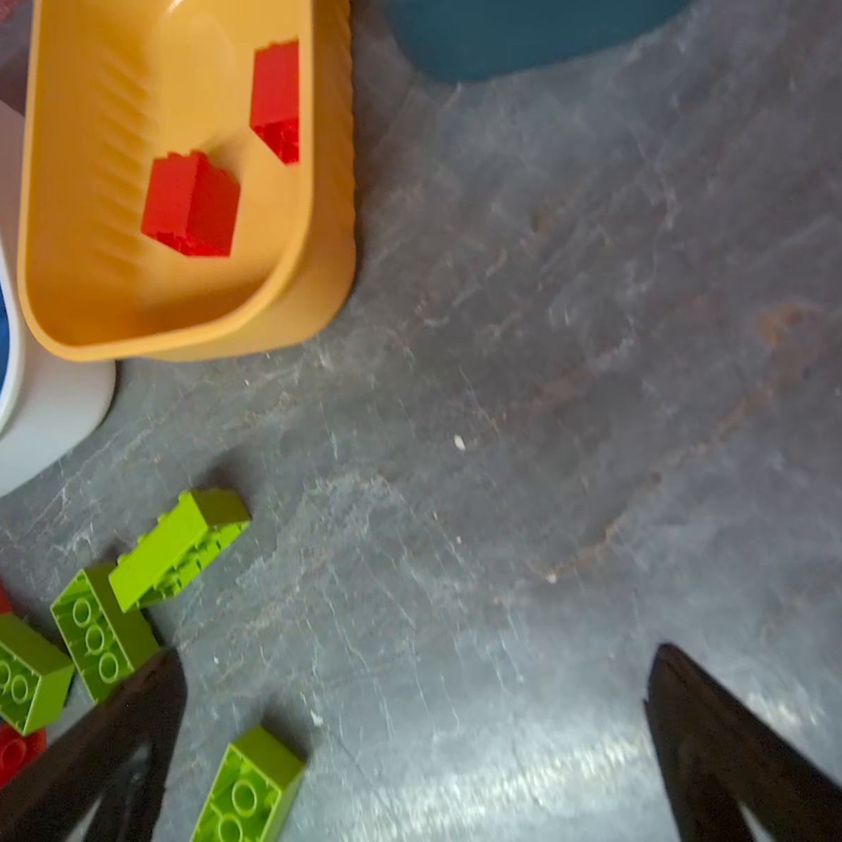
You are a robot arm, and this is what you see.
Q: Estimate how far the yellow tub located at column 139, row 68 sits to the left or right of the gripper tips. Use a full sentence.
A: Centering the tool tip on the yellow tub located at column 139, row 68 calls for a sideways translation of 0.161 metres to the left.
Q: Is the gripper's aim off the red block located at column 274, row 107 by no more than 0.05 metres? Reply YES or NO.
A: NO
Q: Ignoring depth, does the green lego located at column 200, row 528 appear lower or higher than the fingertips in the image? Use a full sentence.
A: The green lego located at column 200, row 528 is higher in the image.
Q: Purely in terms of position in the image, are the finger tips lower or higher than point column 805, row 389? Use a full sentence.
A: The finger tips are lower in the image.
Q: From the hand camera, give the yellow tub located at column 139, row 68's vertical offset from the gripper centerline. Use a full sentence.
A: Looking through the wrist camera, the vertical separation between the gripper's forward line and the yellow tub located at column 139, row 68 is 0.132 metres up.
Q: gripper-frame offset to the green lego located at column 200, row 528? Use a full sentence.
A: Shift 0.094 metres to the left, 0.057 metres down and 0.111 metres forward.
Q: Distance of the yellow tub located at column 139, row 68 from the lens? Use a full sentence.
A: The camera is separated from the yellow tub located at column 139, row 68 by 0.288 metres.
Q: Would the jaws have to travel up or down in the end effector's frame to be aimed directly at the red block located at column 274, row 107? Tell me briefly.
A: Shift up.
